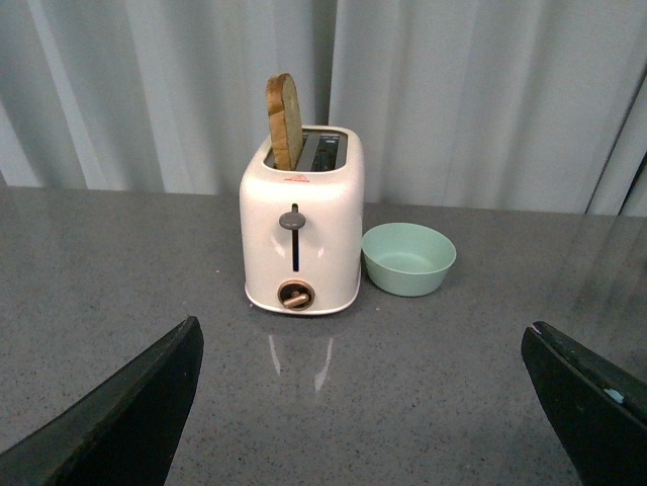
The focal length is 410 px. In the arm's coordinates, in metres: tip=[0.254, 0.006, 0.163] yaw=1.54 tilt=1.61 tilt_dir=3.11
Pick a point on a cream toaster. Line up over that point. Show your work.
Cream toaster: at (302, 233)
Spot straight below the gripper: below the picture
Error right in the picture ≈ -0.024 m
Error up in the picture ≈ 0.270 m
Picture right, in the arm's axes = (cos(yaw), sin(yaw)) = (cos(1.54), sin(1.54)) = (0.031, 1.000)
Picture up, in the arm's axes = (-sin(yaw), cos(yaw)) = (-1.000, 0.031)
Move = error right × picture right + error up × picture up = -0.024 × (0.031, 1.000) + 0.270 × (-1.000, 0.031) = (-0.271, -0.016) m
Target = tip + move = (0.254, 0.006) + (-0.271, -0.016) = (-0.017, -0.010) m
Length of the move = √((-0.271)² + (-0.016)²) = 0.271 m
Lined up to begin with (within 0.02 m)? 0.271 ≥ 0.02, so no
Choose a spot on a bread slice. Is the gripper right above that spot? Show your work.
Bread slice: at (285, 122)
Spot straight below the gripper: below the picture
Error right in the picture ≈ -0.048 m
Error up in the picture ≈ 0.361 m
Picture right, in the arm's axes = (cos(yaw), sin(yaw)) = (cos(1.54), sin(1.54)) = (0.031, 1.000)
Picture up, in the arm's axes = (-sin(yaw), cos(yaw)) = (-1.000, 0.031)
Move = error right × picture right + error up × picture up = -0.048 × (0.031, 1.000) + 0.361 × (-1.000, 0.031) = (-0.362, -0.037) m
Target = tip + move = (0.254, 0.006) + (-0.362, -0.037) = (-0.108, -0.031) m
Length of the move = √((-0.362)² + (-0.037)²) = 0.364 m
Lined up (within 0.02 m)? 0.364 ≥ 0.02, so no
